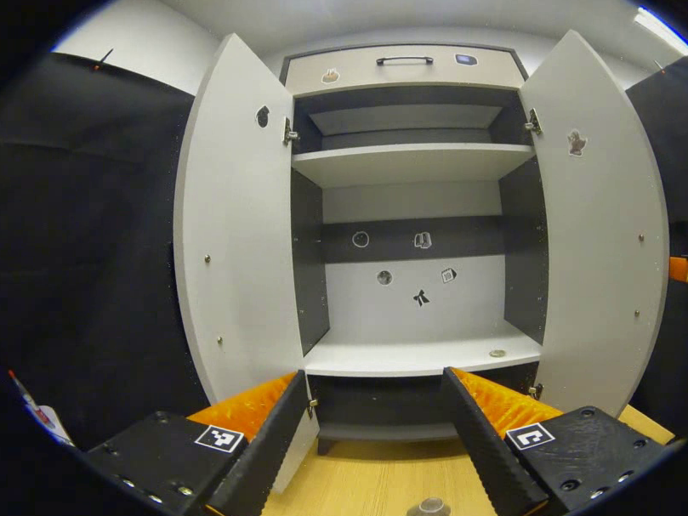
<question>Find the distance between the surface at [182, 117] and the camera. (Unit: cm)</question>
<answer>About 80.2 cm from the camera.</answer>
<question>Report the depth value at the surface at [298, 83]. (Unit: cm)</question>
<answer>It's about 43.6 cm away.</answer>
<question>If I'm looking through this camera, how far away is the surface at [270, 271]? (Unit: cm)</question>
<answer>Approximately 38.9 cm.</answer>
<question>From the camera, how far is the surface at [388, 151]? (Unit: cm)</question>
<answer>Looks like 44.1 cm.</answer>
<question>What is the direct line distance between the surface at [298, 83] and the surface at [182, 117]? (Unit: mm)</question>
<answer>About 705 mm apart.</answer>
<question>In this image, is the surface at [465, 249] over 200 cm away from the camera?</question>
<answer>No.</answer>
